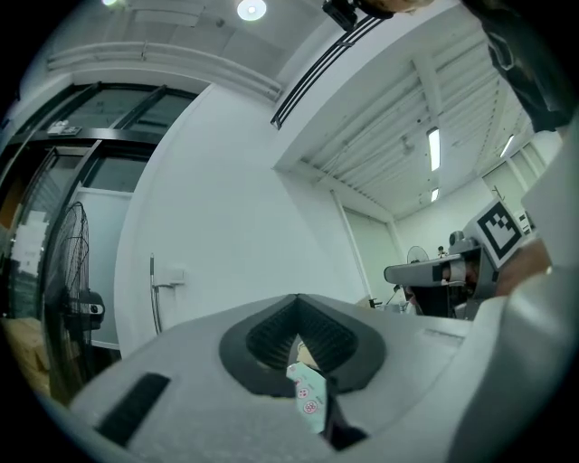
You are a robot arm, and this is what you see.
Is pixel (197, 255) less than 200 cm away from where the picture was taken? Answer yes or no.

Yes.

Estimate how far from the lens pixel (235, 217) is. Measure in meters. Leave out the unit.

0.984

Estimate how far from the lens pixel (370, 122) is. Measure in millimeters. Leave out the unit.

1340

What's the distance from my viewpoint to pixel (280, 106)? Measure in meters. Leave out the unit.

1.821

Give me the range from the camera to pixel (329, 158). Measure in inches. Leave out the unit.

73.3

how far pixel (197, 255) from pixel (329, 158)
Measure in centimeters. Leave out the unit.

201.2

